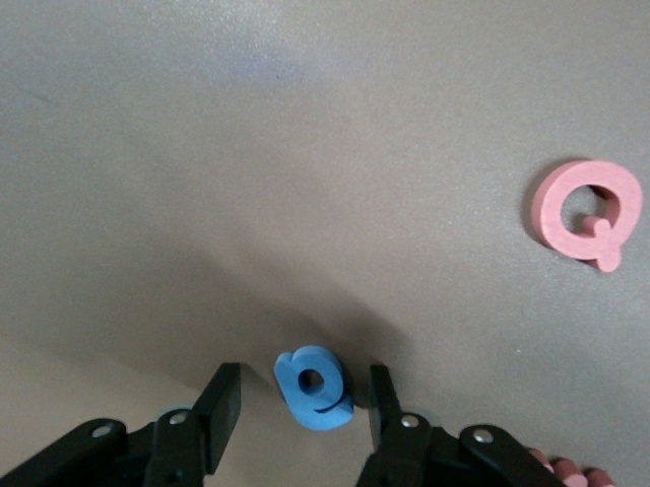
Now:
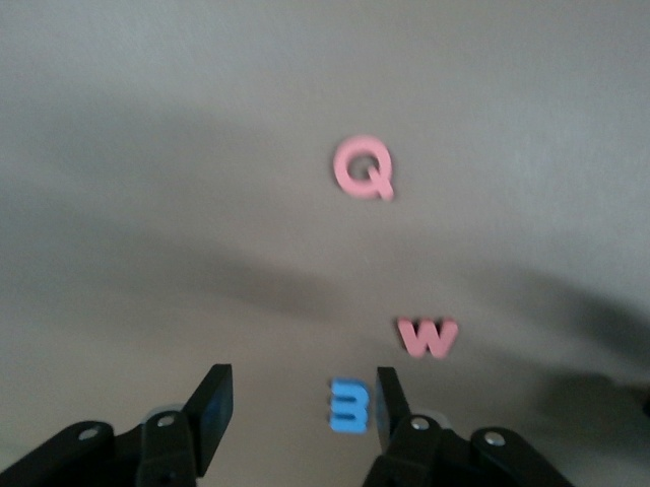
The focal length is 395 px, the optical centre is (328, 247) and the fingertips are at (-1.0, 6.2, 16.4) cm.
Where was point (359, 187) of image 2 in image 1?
[568, 239]
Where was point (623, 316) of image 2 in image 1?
out of view
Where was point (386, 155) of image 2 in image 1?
[635, 197]
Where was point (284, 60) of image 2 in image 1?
out of view
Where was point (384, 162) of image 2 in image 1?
[627, 207]
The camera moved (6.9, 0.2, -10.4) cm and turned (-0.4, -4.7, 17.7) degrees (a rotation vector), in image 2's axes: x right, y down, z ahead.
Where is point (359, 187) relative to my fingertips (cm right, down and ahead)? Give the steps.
In image 1: (568, 239)
Lens distortion: small
Corrected for the turn = (568, 239) rotated by (0.4, 4.7, -17.7) degrees = (599, 154)
Disparity in x = 599 − 359 = 240 px
Pixels from centre = 599 − 328 = 271 px
Depth = (focal length × move right − pixels from centre × move ahead) / disparity = (395 × 6.9 − 271 × (-10.4)) / 240 = (2725.5 − (-2818.4)) / 240 = 5543.9 / 240 = 23.1 cm
Right of the camera = (x − centre x) × depth / focal length = (359 − 328) × 23.1 / 395 = 1.8 cm
Down from the camera = (y − centre y) × depth / focal length = (187 − 247) × 23.1 / 395 = -3.5 cm
From the fingertips = (right, down, depth) − fingertips = (1.8, -3.5, 23.1) − (-1.0, 6.2, 16.4) = (2.8, -9.7, 6.7) cm
Between the fingers? no
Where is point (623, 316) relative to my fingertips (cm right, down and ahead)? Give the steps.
In image 1: out of view, so can't triangulate
Estimated depth ≈ 24.1 cm
Right of the camera ≈ 18.2 cm
Down from the camera ≈ 4.2 cm
From the fingertips = (right, down, depth) − fingertips = (18.2, 4.2, 24.1) − (-1.0, 6.2, 16.4) = (19.2, -2.0, 7.7) cm
Between the fingers? no
